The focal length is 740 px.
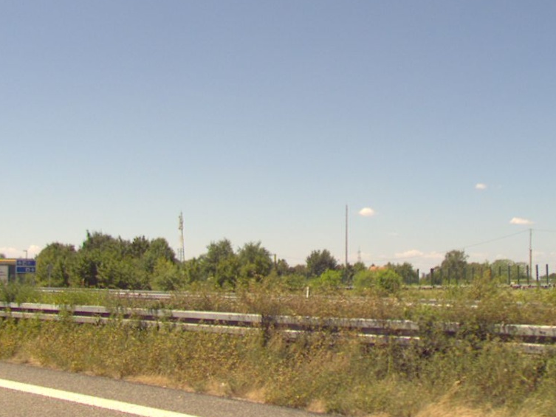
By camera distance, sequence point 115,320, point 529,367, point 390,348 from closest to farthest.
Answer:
point 529,367 → point 390,348 → point 115,320

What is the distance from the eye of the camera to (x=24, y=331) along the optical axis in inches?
549

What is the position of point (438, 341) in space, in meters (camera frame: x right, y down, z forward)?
(1.81, 1.46, 8.21)

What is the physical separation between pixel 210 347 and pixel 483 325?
4066mm

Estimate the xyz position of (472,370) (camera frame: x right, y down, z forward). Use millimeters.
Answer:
(2074, 1685, 7718)

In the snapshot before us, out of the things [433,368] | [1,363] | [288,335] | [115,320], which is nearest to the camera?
[433,368]

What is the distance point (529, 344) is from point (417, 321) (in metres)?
1.54

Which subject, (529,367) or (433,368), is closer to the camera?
(529,367)

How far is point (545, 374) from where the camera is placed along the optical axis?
757 cm

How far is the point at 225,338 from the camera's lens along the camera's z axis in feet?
33.9

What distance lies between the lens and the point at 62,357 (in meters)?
10.9

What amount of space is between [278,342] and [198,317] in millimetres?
1757

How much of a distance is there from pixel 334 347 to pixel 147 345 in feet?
12.6

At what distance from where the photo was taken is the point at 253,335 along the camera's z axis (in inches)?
382

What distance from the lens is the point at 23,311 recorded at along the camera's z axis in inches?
580

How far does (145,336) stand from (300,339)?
11.0 feet

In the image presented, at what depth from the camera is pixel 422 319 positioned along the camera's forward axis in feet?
27.8

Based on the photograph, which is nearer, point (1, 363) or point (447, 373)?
point (447, 373)

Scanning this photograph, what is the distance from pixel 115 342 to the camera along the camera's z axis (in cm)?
1118

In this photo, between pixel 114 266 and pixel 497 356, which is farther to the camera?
pixel 114 266

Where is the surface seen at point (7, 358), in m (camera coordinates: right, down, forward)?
(-4.43, 2.39, 12.02)

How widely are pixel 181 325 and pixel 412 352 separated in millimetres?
3788

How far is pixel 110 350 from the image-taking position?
427 inches
